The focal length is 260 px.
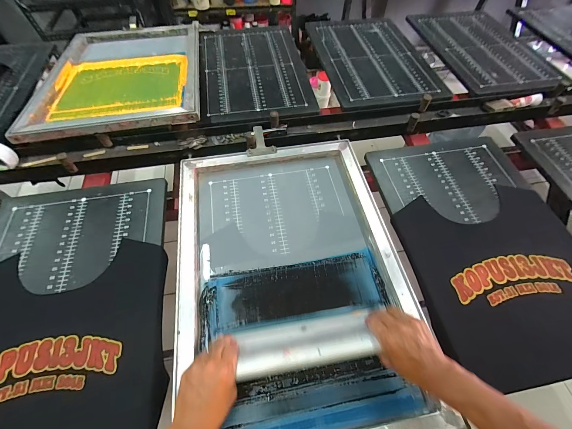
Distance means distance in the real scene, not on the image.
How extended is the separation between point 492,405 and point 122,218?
75.0 cm

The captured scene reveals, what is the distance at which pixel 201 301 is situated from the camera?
53.4cm

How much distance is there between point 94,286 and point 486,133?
2.33 meters

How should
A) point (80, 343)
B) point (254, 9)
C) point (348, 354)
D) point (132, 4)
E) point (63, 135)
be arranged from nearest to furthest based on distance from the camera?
1. point (348, 354)
2. point (80, 343)
3. point (63, 135)
4. point (132, 4)
5. point (254, 9)

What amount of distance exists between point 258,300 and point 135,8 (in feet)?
5.59

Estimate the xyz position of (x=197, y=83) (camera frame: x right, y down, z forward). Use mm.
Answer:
(-268, -396, 795)

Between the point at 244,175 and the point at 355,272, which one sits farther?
the point at 244,175

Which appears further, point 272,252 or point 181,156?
point 181,156

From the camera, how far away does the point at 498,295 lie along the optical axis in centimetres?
54.5

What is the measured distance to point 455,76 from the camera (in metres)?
0.97

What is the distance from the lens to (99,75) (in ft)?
2.78

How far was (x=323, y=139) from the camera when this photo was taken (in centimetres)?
76.0

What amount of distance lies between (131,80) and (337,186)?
731 millimetres

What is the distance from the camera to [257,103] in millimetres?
852

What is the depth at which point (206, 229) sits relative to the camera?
0.62 m

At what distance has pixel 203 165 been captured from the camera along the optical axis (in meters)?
0.69

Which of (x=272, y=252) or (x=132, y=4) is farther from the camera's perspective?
(x=132, y=4)

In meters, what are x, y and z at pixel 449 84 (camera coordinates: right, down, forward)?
(0.636, -0.506, 1.020)

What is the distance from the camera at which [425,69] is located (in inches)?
38.22

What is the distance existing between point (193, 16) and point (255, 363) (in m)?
2.01

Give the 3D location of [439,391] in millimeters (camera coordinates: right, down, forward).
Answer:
(211, 244, 362)

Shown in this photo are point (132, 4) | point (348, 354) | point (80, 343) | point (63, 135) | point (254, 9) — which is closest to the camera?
point (348, 354)

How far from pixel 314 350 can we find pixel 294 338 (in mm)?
44
